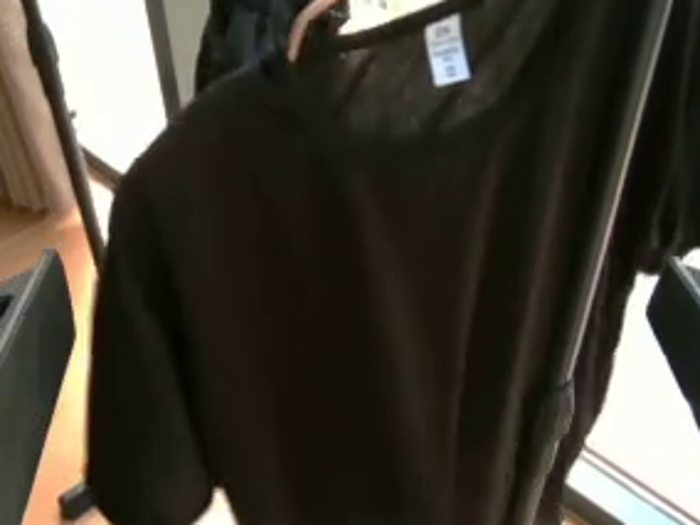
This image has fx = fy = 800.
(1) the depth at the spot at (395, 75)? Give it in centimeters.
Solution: Approximately 43.0cm.
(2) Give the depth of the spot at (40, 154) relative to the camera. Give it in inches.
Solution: Its depth is about 78.6in.
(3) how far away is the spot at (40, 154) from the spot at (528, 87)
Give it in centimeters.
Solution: The distance is about 180.7cm.
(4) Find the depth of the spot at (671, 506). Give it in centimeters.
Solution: It's about 134.1cm away.
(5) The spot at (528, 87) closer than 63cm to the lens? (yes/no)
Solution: Yes.
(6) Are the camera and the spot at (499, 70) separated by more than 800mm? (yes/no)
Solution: No.
